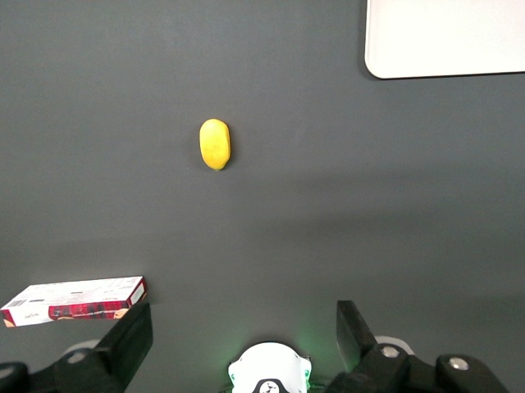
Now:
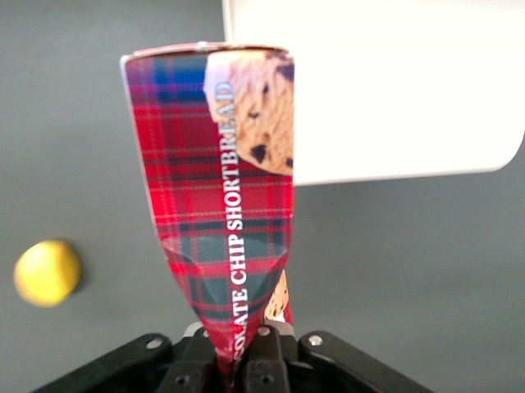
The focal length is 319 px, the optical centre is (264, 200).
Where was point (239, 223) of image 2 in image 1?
out of view
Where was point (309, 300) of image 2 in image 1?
[397, 195]
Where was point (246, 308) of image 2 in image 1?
moved
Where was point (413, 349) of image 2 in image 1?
[482, 251]
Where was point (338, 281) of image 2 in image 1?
[423, 180]
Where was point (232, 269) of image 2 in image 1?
out of view
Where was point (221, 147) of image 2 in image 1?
out of view
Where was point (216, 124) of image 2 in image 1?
out of view
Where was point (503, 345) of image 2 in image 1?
out of view
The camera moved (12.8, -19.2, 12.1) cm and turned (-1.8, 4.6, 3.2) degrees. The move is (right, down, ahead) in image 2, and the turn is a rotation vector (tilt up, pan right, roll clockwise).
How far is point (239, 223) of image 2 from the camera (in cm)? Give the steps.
Same point in image 1: out of view, so can't triangulate
Depth: about 8.5 cm
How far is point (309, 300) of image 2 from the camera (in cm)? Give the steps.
Same point in image 1: (397, 195)
Lens distortion: small
Without the rotation = (397, 195) rotated by (1.8, -4.6, -3.2) degrees = (367, 179)
Shift in y = 179 - 300 = -121 px
Pixels from centre = 179 - 200 = -21 px
Depth = (focal length * move down - pixels from centre * move ahead) / shift = (319 * (-19.2) - (-21) * 12.1) / (-121) = (-6124.8 - (-254.1)) / (-121) = -5870.7 / (-121) = 48.5 cm
